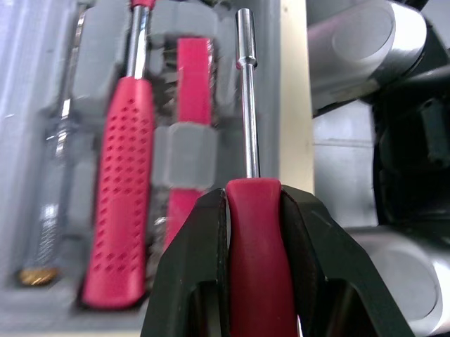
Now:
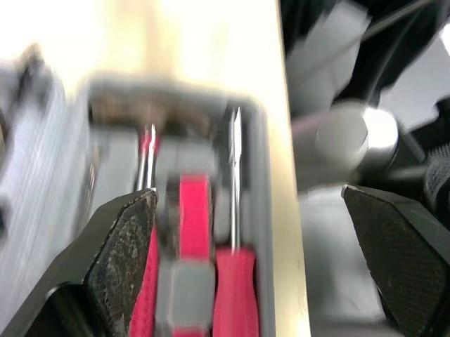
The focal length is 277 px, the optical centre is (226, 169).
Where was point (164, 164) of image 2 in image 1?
[159, 24]
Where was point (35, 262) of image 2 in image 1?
[17, 114]
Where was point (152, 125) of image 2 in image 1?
out of view
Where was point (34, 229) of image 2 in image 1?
[14, 80]
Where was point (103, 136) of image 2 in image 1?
out of view
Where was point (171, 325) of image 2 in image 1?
[167, 185]
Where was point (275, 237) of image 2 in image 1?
[283, 117]
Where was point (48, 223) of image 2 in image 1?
[29, 76]
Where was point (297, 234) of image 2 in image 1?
[308, 115]
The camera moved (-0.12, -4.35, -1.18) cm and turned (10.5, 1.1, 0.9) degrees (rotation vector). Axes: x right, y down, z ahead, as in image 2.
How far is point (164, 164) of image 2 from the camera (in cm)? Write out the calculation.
In image 1: (159, 24)
Lens distortion: small
Corrected for the turn = (159, 24) rotated by (-10.5, -1.1, -0.9) degrees = (157, 84)
Shift in y = 84 − 164 = -80 px
Pixels from centre = 84 − 169 = -85 px
Depth = (focal length × move down − pixels from centre × move ahead) ÷ shift = (277 × (-4.35) − (-85) × (-1.18)) ÷ (-80) = (-1204.95 − 100.3) ÷ (-80) = -1305.25 ÷ (-80) = 16.3 cm
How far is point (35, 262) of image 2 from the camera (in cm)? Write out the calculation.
In image 1: (17, 114)
Lens distortion: small
Corrected for the turn = (17, 114) rotated by (-10.5, -1.1, -0.9) degrees = (12, 168)
Shift in y = 168 − 262 = -94 px
Pixels from centre = 168 − 169 = -1 px
Depth = (focal length × move down − pixels from centre × move ahead) ÷ shift = (277 × (-4.35) − (-1) × (-1.18)) ÷ (-94) = (-1204.95 − 1.18) ÷ (-94) = -1206.13 ÷ (-94) = 12.8 cm
